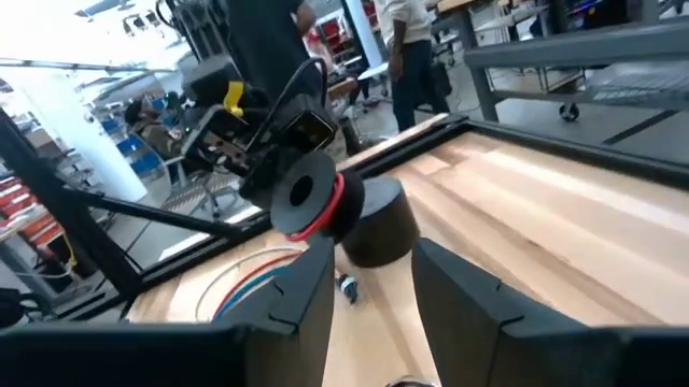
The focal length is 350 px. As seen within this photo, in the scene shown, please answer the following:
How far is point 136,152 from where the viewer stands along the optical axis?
5224mm

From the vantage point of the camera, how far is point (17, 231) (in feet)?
9.72

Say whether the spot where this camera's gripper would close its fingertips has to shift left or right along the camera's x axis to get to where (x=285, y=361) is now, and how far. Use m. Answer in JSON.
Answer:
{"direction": "left", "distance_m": 0.018}

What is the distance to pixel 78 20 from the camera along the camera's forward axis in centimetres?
428.0

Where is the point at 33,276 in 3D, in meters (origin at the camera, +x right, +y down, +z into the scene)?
(-2.675, 0.751, 2.978)

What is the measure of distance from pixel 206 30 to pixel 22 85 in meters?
5.53

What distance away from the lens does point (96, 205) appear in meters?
0.60

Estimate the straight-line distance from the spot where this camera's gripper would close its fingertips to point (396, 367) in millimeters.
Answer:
234

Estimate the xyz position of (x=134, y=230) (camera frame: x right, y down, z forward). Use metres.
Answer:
(-2.571, 0.496, 4.247)

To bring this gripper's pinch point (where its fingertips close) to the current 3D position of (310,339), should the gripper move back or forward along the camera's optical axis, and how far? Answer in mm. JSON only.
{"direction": "back", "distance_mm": 45}

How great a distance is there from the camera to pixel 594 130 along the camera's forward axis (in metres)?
2.00

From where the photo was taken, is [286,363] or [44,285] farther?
[44,285]

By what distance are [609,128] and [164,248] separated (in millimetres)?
3671

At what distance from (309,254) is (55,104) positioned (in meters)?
5.89

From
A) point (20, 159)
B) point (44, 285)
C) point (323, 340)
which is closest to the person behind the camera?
point (323, 340)

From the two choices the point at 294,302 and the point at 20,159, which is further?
the point at 20,159

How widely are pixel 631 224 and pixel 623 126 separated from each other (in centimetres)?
209.7

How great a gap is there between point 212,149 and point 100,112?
5535 mm

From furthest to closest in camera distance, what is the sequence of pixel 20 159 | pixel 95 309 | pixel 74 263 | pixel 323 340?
pixel 74 263 → pixel 95 309 → pixel 20 159 → pixel 323 340

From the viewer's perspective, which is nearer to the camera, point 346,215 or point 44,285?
point 346,215

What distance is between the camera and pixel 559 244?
0.34 m

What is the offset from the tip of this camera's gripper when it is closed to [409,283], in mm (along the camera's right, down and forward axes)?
(63, 84, 273)

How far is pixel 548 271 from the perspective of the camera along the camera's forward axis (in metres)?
0.32

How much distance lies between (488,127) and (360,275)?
387mm

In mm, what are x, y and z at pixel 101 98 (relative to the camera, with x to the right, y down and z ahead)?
(-3264, -1244, 4656)

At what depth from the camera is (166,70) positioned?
4.83 m

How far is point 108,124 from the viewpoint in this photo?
481.1 cm
